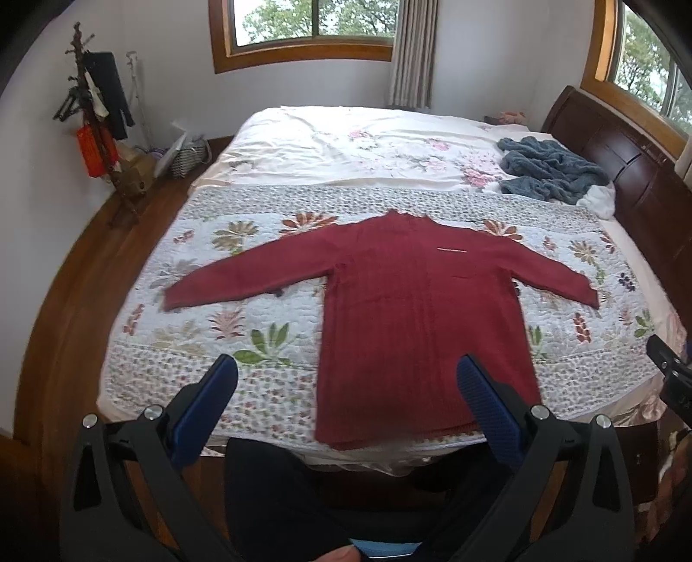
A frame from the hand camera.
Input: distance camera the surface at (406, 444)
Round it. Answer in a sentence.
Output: In this image, the depth of the surface at (406, 444) is roughly 0.39 meters.
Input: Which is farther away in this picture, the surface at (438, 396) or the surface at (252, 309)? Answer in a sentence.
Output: Of the surface at (438, 396) and the surface at (252, 309), the more distant from the viewpoint is the surface at (252, 309).
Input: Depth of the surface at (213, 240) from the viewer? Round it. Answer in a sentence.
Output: The distance from the camera to the surface at (213, 240) is 0.68 meters.
